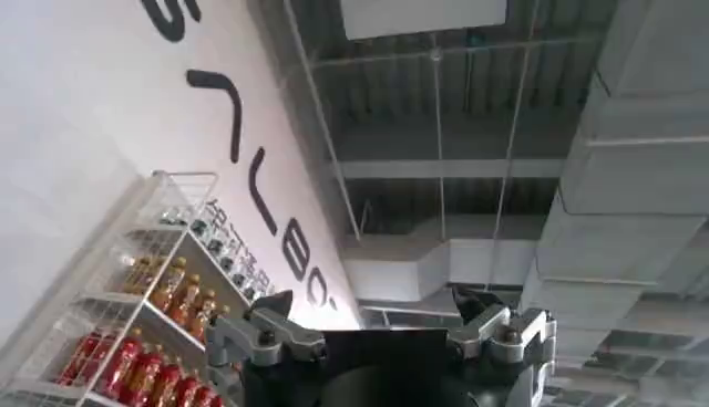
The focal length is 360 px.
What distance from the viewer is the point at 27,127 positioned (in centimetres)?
40.2

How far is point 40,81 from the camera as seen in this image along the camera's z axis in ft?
1.364

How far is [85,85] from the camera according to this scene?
0.467 metres

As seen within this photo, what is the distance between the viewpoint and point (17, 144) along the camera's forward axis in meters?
0.393

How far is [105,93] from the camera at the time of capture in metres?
0.496
